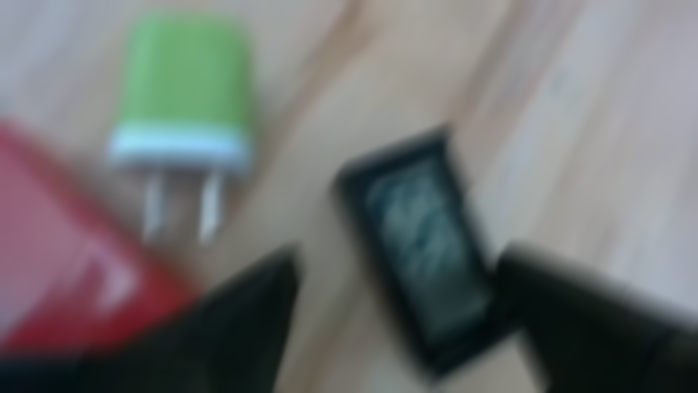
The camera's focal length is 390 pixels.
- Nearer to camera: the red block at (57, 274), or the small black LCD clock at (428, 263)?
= red block
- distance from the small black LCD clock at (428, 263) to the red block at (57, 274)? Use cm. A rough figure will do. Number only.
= 8
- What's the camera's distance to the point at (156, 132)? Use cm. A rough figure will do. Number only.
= 8
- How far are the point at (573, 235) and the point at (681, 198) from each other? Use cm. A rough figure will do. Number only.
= 4
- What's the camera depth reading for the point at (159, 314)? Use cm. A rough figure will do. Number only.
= 7
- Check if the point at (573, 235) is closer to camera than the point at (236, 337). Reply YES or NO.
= NO
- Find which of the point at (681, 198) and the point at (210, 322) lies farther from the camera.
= point at (681, 198)
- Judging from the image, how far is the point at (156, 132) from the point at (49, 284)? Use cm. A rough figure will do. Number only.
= 3
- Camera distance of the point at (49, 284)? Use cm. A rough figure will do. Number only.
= 7
